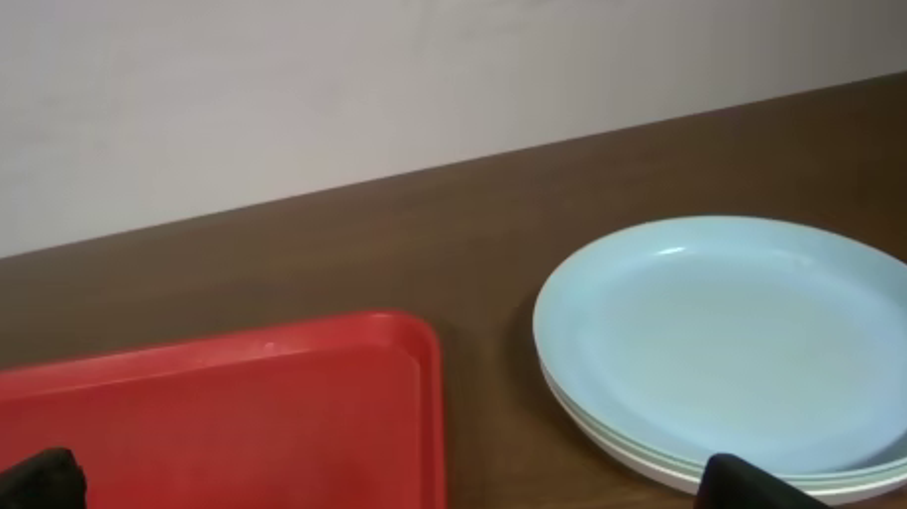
Find: distance between gripper tips and the white plate at (745,339). (in cm) Just the number. Answer: 29.6
The tray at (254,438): how far in front of the fingers, along the direction the hand points, in cm? Just the number. Answer: 20.8
Is the tray further left than the gripper is? Write 1 for yes and 0 for no. Answer: 1
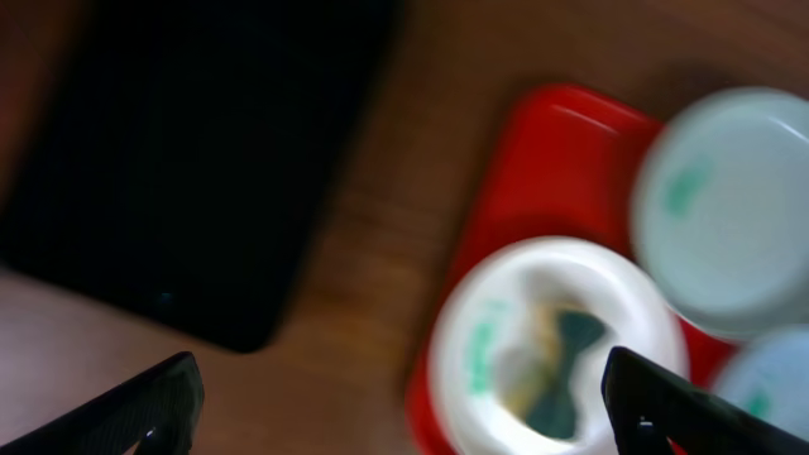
Find: distance between gripper tips and the red tray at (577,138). (in cm) Just the number. Answer: 29.3
